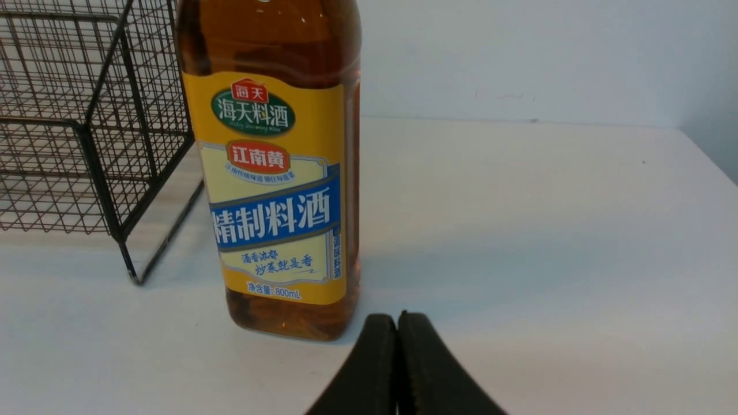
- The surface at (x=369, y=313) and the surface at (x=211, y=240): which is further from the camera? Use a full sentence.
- Of the pair the surface at (x=369, y=313) and the surface at (x=211, y=240), the one farther out is the surface at (x=211, y=240).
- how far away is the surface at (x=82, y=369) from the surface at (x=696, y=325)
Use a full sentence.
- distance from the surface at (x=696, y=325) to the surface at (x=82, y=369) is roughly 38.4 centimetres
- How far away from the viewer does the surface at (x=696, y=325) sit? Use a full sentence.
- Along the camera's viewing axis, the surface at (x=696, y=325) is 34.9 centimetres out.
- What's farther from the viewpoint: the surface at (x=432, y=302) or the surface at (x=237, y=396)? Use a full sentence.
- Between the surface at (x=432, y=302) and the surface at (x=237, y=396), the more distant from the lens is the surface at (x=432, y=302).
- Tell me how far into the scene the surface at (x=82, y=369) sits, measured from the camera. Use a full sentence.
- Seen from the camera, the surface at (x=82, y=369) lies at a depth of 30.2 centimetres.
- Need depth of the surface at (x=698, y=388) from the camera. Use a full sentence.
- The surface at (x=698, y=388) has a depth from the camera of 30.8 centimetres.
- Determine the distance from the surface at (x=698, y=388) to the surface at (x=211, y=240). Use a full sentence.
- Measured in 3D, the distance from the surface at (x=698, y=388) to the surface at (x=211, y=240) is 34.0 centimetres.
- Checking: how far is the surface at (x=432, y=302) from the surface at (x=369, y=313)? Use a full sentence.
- The Euclidean distance from the surface at (x=432, y=302) to the surface at (x=369, y=313) measures 4.5 centimetres.
